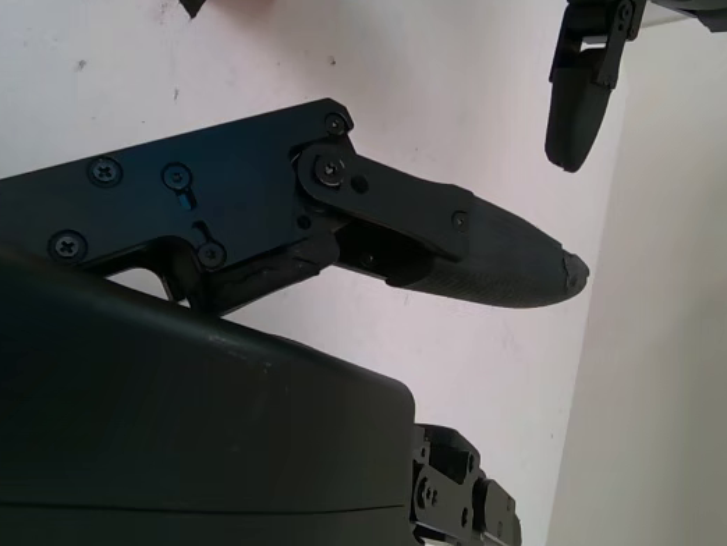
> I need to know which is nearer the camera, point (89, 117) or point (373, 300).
point (89, 117)
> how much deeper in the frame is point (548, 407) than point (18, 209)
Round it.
47 cm
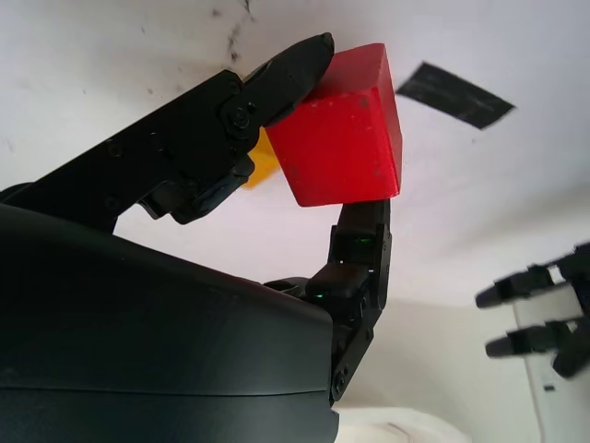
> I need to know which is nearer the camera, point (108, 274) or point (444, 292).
point (108, 274)
